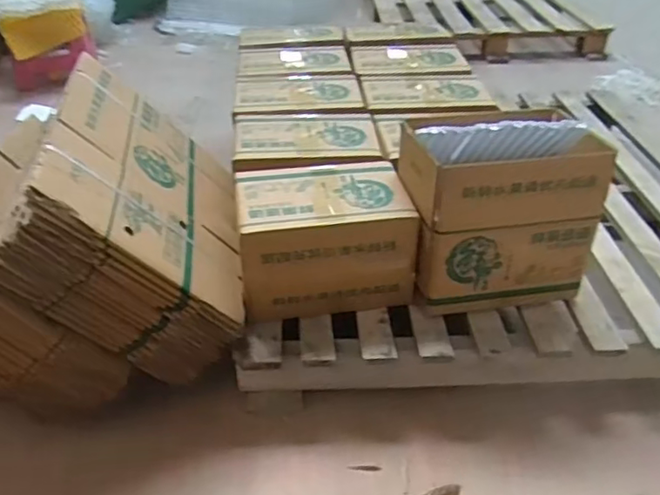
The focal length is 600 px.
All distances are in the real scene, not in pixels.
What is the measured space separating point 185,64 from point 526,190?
1.838 m

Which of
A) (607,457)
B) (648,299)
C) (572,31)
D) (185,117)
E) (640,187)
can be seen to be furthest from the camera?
(572,31)

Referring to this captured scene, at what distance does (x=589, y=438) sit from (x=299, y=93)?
3.052 ft

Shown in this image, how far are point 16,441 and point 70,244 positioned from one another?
1.355 ft

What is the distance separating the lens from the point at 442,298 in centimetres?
104.6

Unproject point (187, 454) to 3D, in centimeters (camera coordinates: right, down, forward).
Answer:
(-23.6, 34.3, 100.2)

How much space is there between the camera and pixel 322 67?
1.523m

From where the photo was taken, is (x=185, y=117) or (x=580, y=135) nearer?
(x=580, y=135)

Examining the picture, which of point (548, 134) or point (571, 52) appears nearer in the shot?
point (548, 134)

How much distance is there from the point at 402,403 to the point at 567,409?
0.924 ft

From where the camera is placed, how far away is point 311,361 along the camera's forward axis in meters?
1.018

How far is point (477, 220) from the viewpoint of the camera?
3.196 feet

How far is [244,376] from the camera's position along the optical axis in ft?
3.496

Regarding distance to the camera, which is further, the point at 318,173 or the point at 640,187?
the point at 640,187

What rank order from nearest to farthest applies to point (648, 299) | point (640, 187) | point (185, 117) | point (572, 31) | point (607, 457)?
point (607, 457) → point (648, 299) → point (640, 187) → point (185, 117) → point (572, 31)

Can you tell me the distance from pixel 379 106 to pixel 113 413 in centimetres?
83.3

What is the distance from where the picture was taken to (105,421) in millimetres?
1046

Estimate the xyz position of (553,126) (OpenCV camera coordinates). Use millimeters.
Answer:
(366, -198, 989)

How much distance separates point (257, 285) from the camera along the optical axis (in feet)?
3.296

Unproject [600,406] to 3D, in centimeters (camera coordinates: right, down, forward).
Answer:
(47.4, 27.8, 105.7)

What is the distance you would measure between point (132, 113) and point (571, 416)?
952 millimetres

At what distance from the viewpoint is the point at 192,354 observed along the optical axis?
1035 millimetres

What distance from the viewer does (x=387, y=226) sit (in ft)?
3.346
